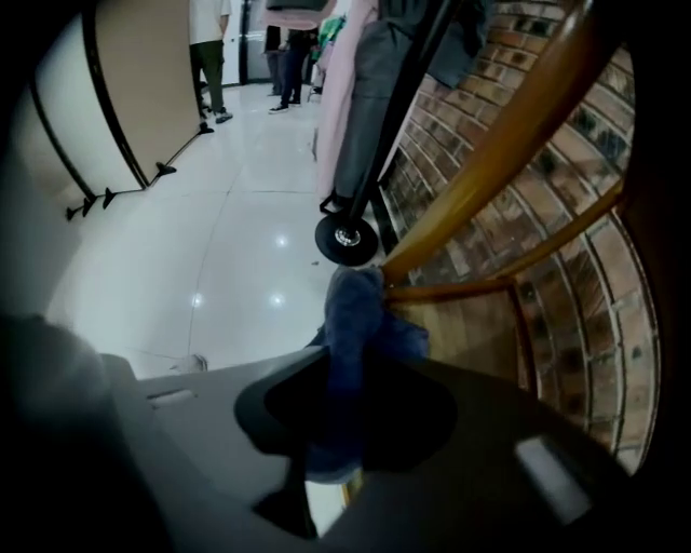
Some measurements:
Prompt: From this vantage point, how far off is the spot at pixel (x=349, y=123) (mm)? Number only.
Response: 313

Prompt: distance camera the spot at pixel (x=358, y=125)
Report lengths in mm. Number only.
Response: 308

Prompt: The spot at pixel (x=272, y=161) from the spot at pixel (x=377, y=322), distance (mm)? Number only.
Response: 1221

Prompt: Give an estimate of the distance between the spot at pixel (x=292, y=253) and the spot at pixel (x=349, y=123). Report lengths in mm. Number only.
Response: 496

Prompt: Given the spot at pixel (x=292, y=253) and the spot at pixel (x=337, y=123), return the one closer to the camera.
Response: spot at pixel (x=337, y=123)

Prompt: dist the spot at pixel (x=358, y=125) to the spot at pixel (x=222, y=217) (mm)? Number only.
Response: 701

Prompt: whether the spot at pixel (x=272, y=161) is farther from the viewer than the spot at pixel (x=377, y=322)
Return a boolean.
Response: True

